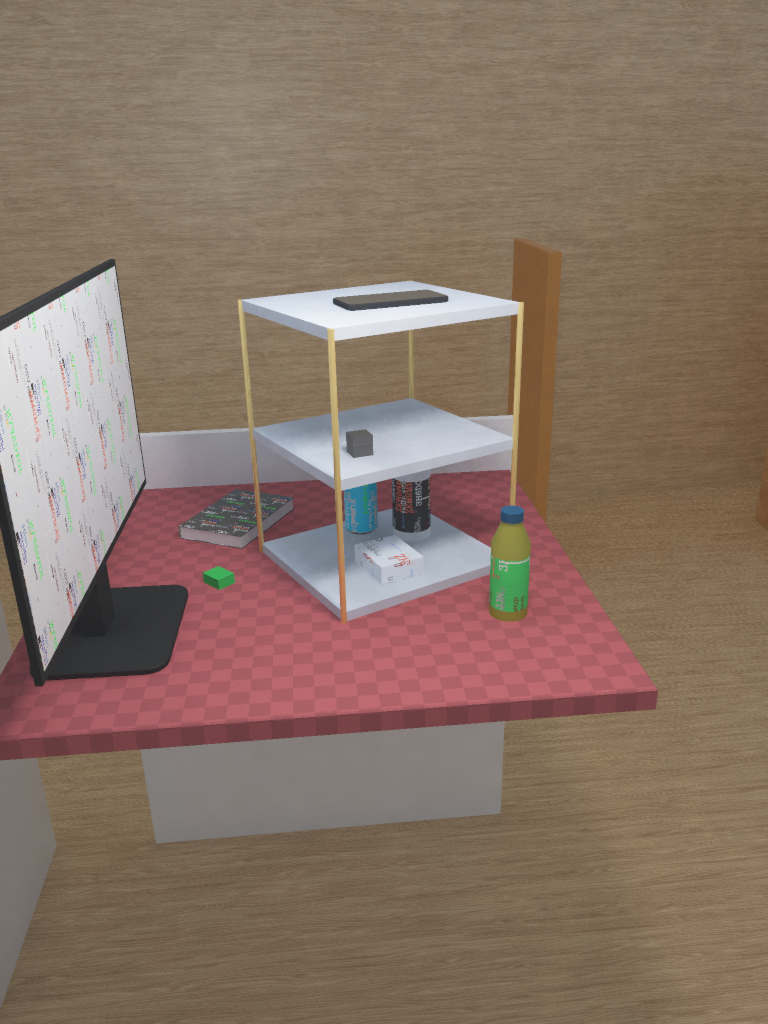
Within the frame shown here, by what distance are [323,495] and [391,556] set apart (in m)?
0.373

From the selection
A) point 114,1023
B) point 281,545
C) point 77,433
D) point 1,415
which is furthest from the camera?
point 114,1023

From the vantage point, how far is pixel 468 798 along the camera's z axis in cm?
198.5

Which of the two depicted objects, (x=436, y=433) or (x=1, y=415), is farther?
(x=436, y=433)

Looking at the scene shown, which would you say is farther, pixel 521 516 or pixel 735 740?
pixel 735 740

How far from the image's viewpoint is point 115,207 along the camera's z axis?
295.1 centimetres

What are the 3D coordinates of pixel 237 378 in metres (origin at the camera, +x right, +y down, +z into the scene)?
(-0.565, -0.515, 3.267)

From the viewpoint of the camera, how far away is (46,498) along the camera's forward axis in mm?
871

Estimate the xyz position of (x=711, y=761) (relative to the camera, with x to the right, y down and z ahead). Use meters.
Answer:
(0.838, 0.638, 2.166)

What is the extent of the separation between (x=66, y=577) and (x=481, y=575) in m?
0.592

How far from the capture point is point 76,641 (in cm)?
109.2

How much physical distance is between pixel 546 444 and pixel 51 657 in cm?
223.5

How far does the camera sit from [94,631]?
1099 mm

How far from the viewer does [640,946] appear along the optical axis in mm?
1671

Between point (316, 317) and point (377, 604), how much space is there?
392mm

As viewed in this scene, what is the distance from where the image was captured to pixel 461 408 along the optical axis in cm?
350.5

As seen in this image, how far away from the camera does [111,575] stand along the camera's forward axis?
1284mm
